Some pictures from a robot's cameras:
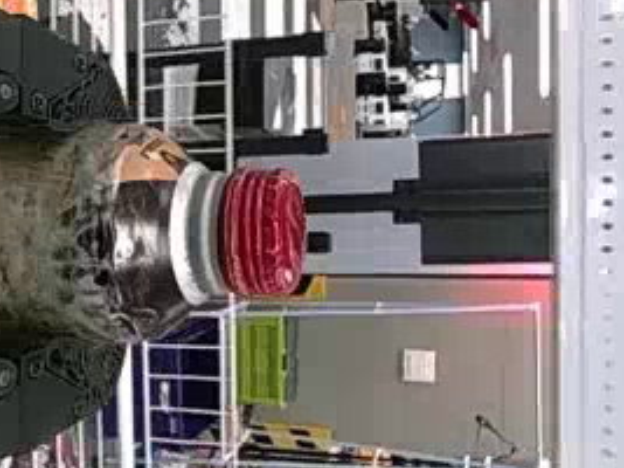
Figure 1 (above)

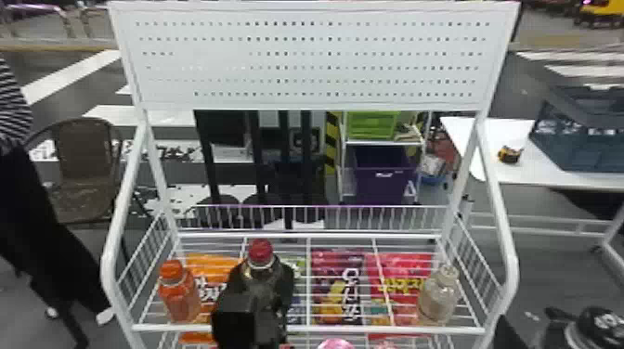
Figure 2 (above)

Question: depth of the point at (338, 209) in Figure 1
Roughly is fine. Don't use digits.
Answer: one hundred twenty-seven centimetres

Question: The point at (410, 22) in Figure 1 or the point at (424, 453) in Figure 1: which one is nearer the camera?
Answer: the point at (424, 453) in Figure 1

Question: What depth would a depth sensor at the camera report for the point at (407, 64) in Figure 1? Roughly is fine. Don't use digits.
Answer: eight hundred nine centimetres

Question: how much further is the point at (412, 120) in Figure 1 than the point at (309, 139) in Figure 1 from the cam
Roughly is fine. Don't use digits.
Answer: six hundred forty-five centimetres

